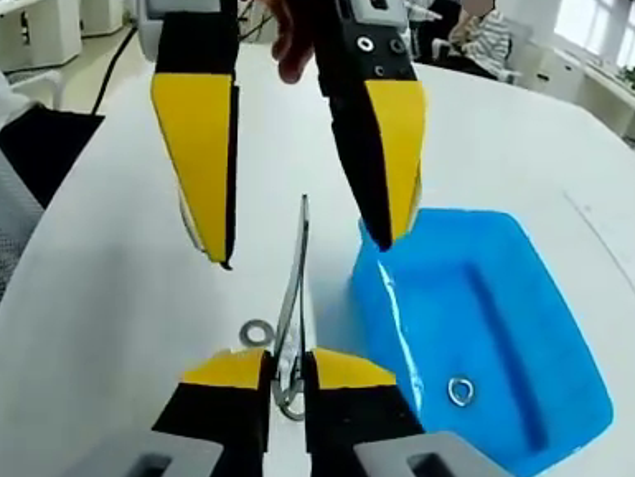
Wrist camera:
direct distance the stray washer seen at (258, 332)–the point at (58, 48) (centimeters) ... 345.6
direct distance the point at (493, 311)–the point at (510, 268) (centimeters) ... 3.2
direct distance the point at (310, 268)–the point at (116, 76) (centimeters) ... 272.2
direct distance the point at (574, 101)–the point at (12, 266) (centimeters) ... 330.2
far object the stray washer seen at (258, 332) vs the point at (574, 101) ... point at (574, 101)
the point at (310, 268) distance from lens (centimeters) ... 23.6
